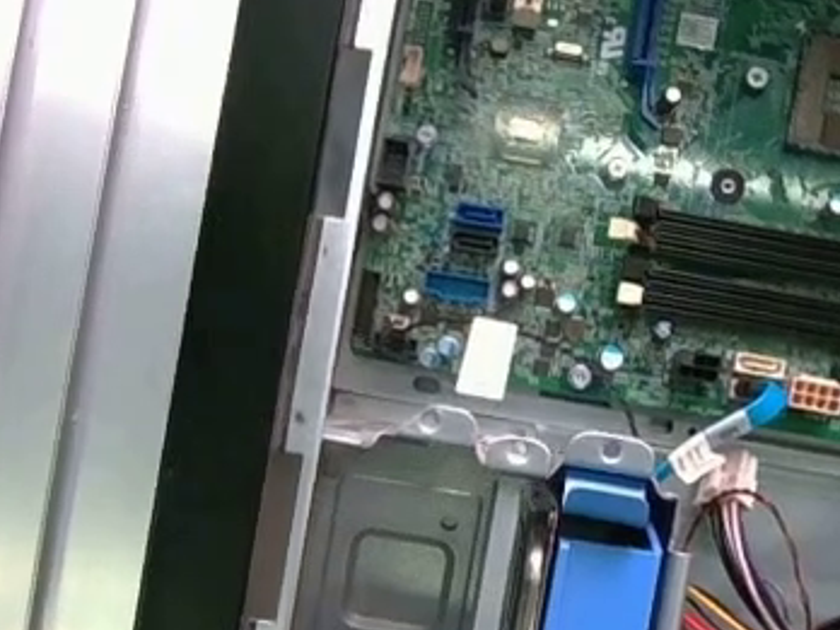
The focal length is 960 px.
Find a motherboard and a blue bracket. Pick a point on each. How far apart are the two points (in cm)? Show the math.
Motherboard: at (761, 105), depth ≈ 32.9 cm
Blue bracket: at (607, 573), depth ≈ 19.0 cm
Offset in the image plane ≈ 15.5 cm
Depth offset = 32.9 − 19.0 = 13.9 cm
Distance = √(offset in the image plane² + depth offset²) = √(15.5² + 13.9²) = 20.8 cm
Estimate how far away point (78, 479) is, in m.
0.346
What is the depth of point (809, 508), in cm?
34.2
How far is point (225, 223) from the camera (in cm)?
17.1
